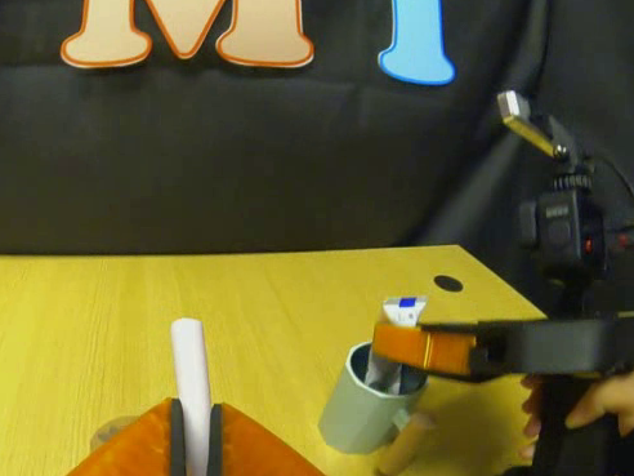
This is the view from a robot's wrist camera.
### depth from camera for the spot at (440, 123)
Approximately 70.5 cm

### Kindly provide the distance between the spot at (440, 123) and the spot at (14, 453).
Approximately 80.0 cm

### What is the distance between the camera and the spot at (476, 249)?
Approximately 82.5 cm

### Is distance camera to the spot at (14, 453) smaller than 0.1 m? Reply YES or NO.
NO

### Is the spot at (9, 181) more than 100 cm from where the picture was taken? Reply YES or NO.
NO

